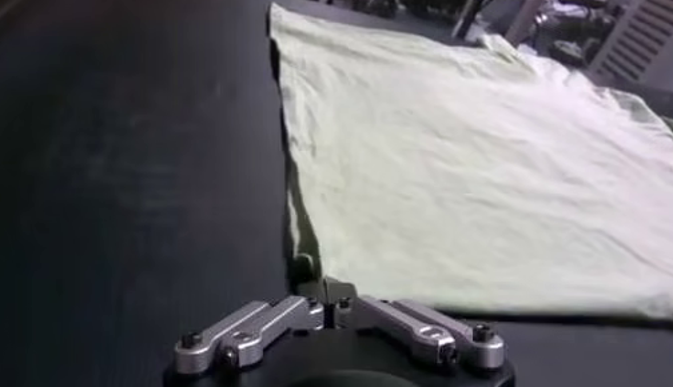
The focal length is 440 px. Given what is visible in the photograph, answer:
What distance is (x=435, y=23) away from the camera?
3740 millimetres

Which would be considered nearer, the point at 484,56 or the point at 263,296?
the point at 263,296

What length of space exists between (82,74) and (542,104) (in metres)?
0.518

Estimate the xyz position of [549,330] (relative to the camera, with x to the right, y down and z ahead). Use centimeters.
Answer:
(12.9, 8.3, 27.7)

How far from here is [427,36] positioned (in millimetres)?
656

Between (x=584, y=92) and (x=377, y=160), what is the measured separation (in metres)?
0.458

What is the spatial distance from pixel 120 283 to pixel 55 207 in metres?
0.062

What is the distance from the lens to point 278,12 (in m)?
0.522

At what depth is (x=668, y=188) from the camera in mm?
485

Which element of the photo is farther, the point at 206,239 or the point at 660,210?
the point at 660,210

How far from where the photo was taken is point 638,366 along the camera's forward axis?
0.275m

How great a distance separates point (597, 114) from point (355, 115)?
39.0 centimetres

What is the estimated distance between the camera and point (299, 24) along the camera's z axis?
0.511 metres

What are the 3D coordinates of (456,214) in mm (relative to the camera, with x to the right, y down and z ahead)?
(87, 15, 330)

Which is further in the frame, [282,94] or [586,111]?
[586,111]

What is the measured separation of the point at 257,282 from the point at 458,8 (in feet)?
14.003

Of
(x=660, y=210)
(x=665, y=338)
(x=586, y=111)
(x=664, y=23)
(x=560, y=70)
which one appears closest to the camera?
(x=665, y=338)

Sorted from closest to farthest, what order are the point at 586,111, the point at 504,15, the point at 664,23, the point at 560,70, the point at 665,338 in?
the point at 665,338, the point at 586,111, the point at 560,70, the point at 664,23, the point at 504,15

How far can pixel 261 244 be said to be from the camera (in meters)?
0.247

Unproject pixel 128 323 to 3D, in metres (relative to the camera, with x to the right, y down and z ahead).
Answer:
(-0.091, 0.057, 0.187)

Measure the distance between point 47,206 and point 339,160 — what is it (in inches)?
7.65

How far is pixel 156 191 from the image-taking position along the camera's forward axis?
25.2 centimetres

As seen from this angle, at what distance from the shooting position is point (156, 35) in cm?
40.3
